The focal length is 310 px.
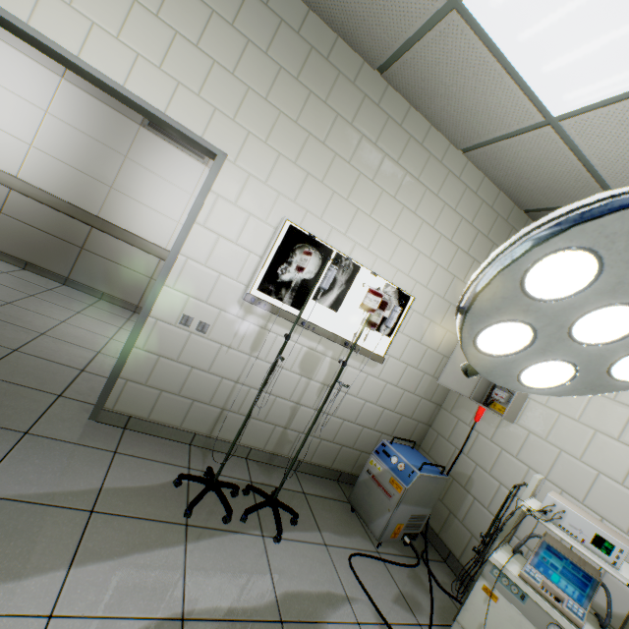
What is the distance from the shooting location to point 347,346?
2.74 meters

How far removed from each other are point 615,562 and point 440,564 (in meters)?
1.56

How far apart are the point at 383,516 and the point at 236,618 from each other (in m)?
1.31

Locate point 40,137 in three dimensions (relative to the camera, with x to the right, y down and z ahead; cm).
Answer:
(-371, -241, 427)

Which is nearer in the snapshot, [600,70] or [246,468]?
[600,70]

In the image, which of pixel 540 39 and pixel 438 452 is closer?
pixel 540 39

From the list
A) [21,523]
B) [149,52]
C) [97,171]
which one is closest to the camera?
[21,523]

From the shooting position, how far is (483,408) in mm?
2973

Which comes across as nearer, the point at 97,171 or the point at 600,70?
the point at 600,70

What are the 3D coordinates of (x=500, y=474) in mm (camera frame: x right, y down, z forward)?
(1583, 1358, 2674)

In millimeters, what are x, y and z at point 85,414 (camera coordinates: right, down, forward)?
(-1676, 729, 2297)

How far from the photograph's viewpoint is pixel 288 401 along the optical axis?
279cm

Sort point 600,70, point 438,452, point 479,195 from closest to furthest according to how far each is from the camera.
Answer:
point 600,70 → point 479,195 → point 438,452

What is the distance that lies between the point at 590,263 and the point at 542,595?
75.9 inches

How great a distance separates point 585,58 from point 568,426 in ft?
7.85

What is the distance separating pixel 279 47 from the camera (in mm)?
2178

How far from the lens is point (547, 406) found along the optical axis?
259 cm

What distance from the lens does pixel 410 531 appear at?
8.46 feet

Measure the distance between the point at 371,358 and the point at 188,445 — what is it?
171 cm

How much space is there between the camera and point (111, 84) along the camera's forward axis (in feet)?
6.26

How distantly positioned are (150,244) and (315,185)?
3.57 m

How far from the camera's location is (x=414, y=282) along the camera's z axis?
2.97 metres

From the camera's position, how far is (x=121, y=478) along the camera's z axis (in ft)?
6.31
